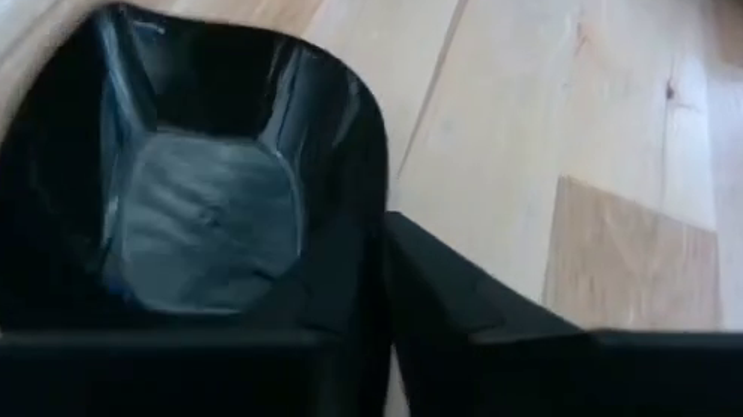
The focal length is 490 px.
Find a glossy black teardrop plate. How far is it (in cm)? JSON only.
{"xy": [193, 148], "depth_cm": 12.5}
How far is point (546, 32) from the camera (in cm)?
17.1
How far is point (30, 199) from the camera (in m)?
0.112
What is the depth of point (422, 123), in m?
0.145
